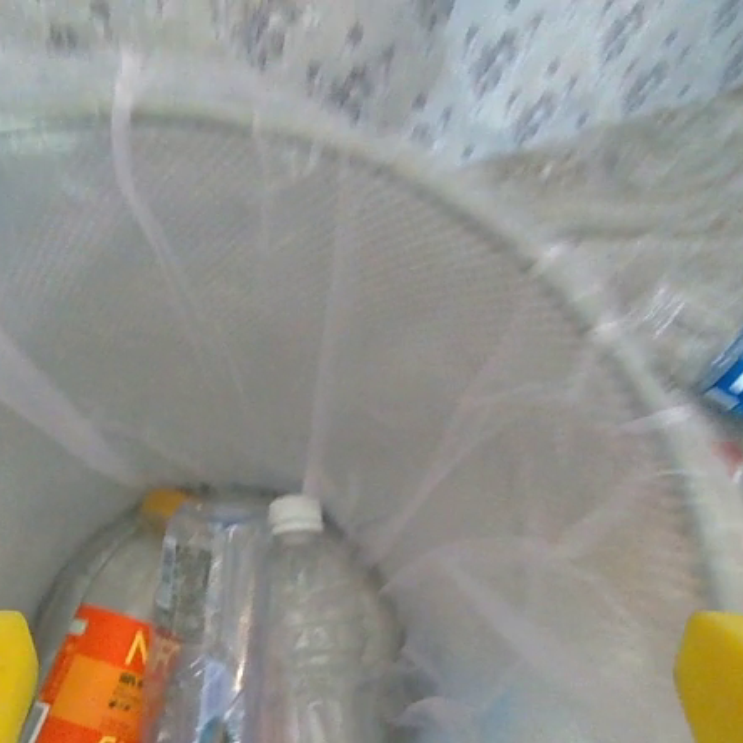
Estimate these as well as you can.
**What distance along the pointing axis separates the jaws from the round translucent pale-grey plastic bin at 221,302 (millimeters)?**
The gripper's remaining advance to be level with the round translucent pale-grey plastic bin at 221,302 is 142 mm.

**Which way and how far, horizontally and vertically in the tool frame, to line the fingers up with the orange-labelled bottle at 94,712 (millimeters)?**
The in-plane displacement from the gripper axis to the orange-labelled bottle at 94,712 amounts to 120 mm left and 191 mm down.

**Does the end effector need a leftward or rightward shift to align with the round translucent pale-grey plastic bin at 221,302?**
In this image, the round translucent pale-grey plastic bin at 221,302 sits on the gripper's left.

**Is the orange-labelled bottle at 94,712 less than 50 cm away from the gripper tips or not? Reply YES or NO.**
YES

